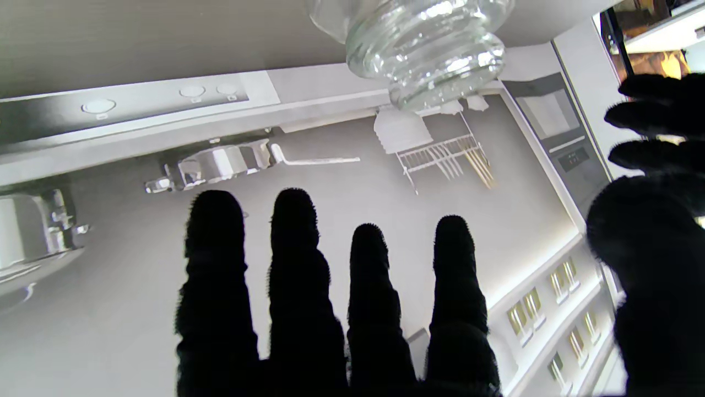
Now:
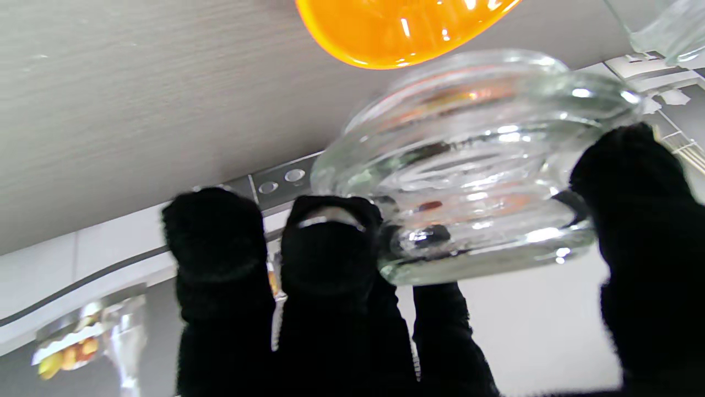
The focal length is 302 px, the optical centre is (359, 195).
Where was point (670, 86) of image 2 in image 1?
[477, 92]
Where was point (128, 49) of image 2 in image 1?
out of view
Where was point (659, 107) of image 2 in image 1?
[461, 109]
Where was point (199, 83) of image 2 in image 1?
out of view
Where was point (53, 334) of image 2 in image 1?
out of view
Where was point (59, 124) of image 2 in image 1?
out of view
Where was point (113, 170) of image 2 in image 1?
out of view
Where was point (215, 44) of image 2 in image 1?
out of view
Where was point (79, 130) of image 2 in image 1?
out of view
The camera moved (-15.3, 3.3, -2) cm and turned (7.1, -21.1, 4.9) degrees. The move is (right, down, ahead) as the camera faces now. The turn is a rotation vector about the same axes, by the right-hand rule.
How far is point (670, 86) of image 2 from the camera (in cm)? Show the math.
In image 1: (477, 92)
Lens distortion: too large to triangulate
Depth by eye ≈ 59.9 cm
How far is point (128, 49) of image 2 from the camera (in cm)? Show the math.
In image 1: out of view, so can't triangulate
Depth by eye ≈ 19.8 cm
